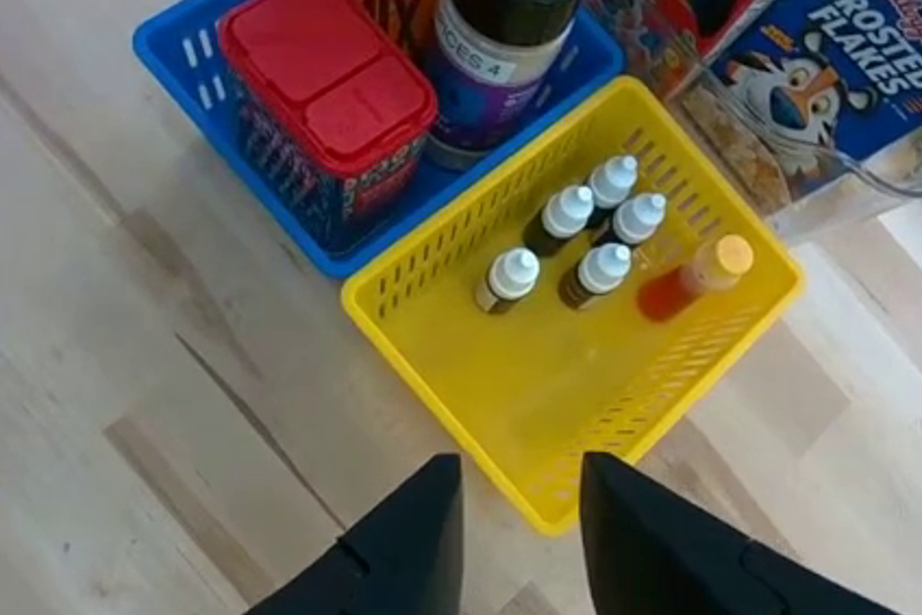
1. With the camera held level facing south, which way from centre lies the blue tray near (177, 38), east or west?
East.
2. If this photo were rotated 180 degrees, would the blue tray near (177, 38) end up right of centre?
Yes.
